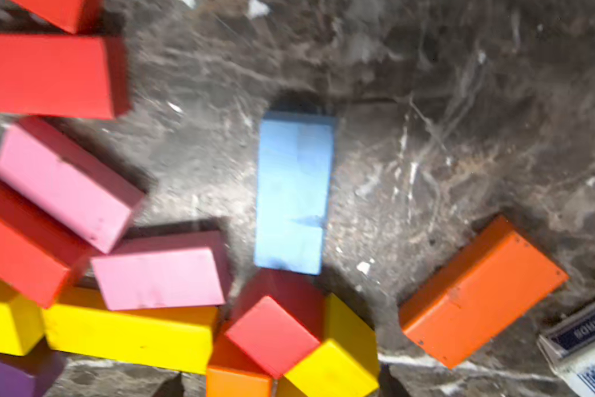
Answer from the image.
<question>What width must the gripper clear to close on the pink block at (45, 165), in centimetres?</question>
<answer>3.1</answer>
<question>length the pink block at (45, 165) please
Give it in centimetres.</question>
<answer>6.3</answer>
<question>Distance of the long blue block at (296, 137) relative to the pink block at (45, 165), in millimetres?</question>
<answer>109</answer>
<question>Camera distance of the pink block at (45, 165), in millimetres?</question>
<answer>164</answer>
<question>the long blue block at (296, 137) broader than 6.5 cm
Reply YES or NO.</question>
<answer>NO</answer>
